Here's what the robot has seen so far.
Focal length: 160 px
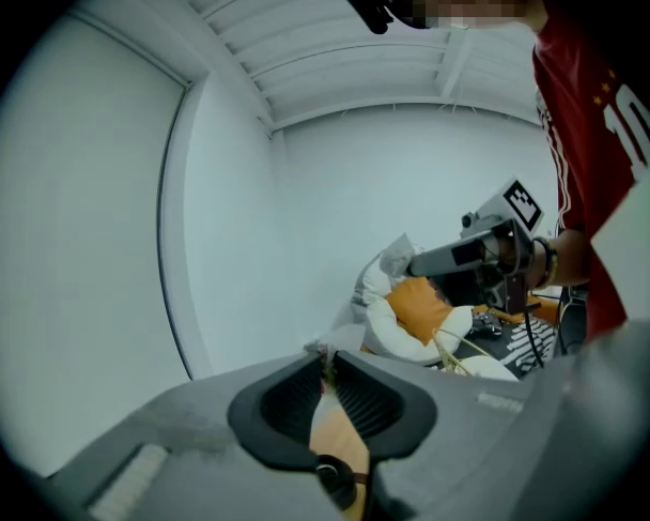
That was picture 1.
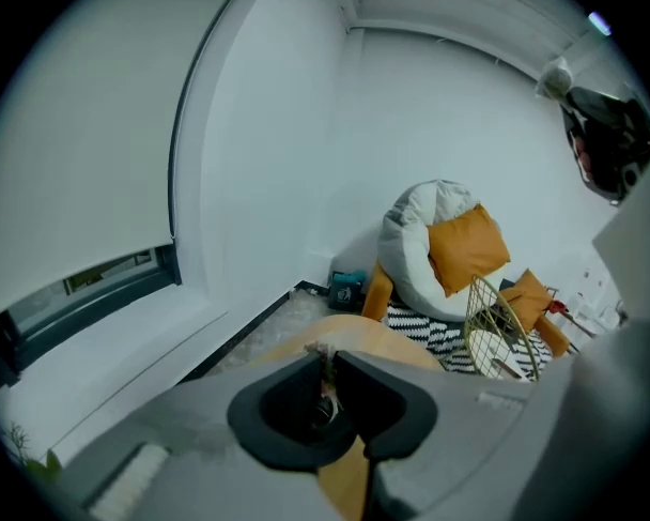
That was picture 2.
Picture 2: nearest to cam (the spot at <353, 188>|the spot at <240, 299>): the spot at <240, 299>
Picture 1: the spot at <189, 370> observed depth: 55.1 cm
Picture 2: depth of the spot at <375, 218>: 130.6 cm
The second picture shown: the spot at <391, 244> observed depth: 78.7 cm
